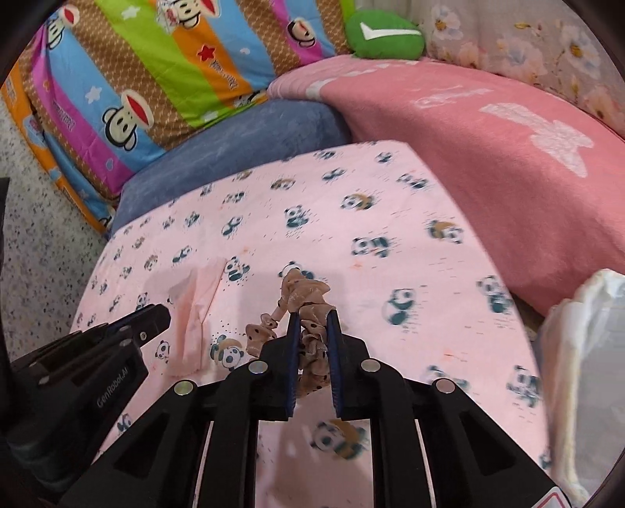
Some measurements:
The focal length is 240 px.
Q1. Find the distance between the scrunchie seen at (302, 309) and the camera. Tell me briefly.
A1. Depth: 4.8 inches.

Q2. Less than 20 inches from the camera: is that where pixel (493, 179) is?
A2. Yes.

Q3. What's the depth of pixel (279, 70) in this frame? Tell me briefly.
A3. 28.3 inches from the camera.

Q4. What's the 3D distance pixel (508, 205) to the scrunchie seen at (302, 309)? Tell me briefly.
A4. The distance is about 13.0 inches.

Q5. Quick one: pixel (265, 296) or pixel (508, 205), which is farther out from the camera? Tell me briefly.
A5. The more distant is pixel (508, 205).

Q6. For this image, determine the depth of pixel (358, 240). Tell me briefly.
A6. 8.8 inches from the camera.

Q7. Which is nearer to the camera, would you say: pixel (445, 331) or pixel (438, 240)? Tell me briefly.
A7. It looks like pixel (445, 331) is nearer.

